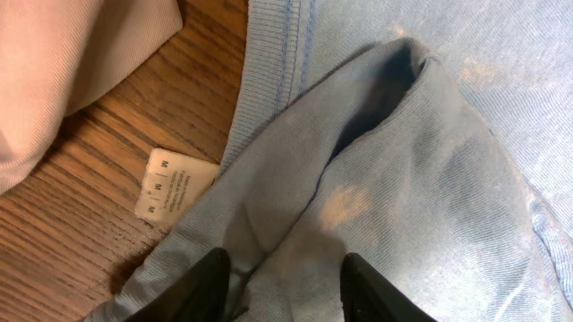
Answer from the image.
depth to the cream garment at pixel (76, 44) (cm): 7.1
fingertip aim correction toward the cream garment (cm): left by 5.1 and up by 6.7
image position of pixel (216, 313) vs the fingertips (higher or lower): lower
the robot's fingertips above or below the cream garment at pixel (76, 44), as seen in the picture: below
